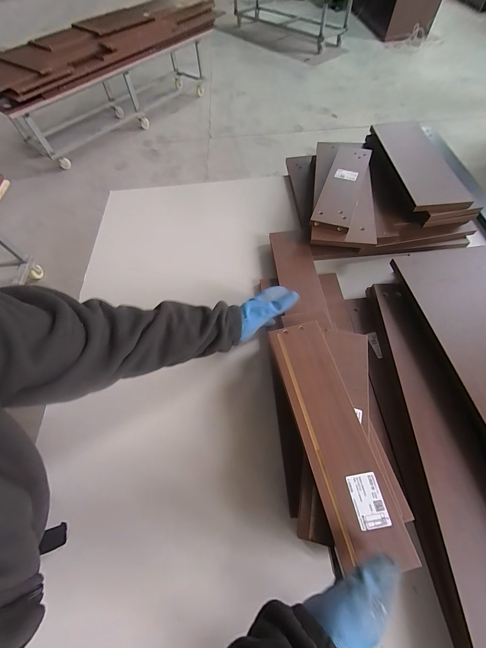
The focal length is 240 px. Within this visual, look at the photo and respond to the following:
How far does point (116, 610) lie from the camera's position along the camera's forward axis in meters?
0.38

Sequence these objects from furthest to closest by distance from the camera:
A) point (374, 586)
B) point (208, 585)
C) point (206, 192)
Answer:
1. point (206, 192)
2. point (208, 585)
3. point (374, 586)

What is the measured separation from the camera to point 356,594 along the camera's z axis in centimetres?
25.7

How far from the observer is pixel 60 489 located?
1.433 ft

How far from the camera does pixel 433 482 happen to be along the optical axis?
438mm

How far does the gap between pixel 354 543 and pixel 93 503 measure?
433 millimetres

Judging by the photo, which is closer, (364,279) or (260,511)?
(260,511)

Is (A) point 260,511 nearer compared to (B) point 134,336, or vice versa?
(B) point 134,336

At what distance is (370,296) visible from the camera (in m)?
0.60

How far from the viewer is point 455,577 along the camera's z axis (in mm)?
374

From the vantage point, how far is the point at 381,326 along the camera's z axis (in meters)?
0.55

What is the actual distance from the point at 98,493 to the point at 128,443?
9.0 cm

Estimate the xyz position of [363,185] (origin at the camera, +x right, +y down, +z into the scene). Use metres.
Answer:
(0.344, -0.396, 0.700)

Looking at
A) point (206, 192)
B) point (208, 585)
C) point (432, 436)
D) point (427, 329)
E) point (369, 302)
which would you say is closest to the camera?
point (208, 585)

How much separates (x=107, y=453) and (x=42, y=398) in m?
0.26

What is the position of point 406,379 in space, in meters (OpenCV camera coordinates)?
(0.331, 0.112, 0.497)

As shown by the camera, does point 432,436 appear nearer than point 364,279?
Yes

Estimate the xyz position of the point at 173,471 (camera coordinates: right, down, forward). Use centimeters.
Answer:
(-13.7, 29.1, 48.4)

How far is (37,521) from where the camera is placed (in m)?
0.25

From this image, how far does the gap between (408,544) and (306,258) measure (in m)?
0.56

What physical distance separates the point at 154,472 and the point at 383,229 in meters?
0.80

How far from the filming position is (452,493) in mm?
418

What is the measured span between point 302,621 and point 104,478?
0.39 m
